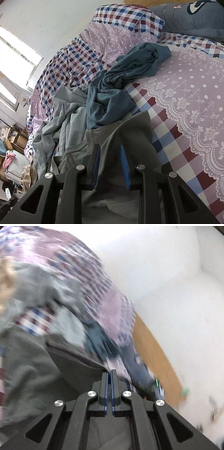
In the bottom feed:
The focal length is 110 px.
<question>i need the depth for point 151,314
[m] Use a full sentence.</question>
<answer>The image puts point 151,314 at a depth of 1.175 meters.</answer>
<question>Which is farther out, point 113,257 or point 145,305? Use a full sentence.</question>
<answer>In terms of distance to the camera, between point 113,257 and point 145,305 the larger belongs to point 145,305.</answer>
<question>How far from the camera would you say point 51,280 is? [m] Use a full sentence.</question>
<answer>Looking through the camera, point 51,280 is about 0.288 meters away.</answer>
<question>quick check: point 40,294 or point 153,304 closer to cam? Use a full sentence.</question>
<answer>In this photo, of point 40,294 and point 153,304, the one closer to the camera is point 40,294.</answer>
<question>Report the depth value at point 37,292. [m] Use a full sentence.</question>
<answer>The range from the camera to point 37,292 is 0.234 meters.</answer>
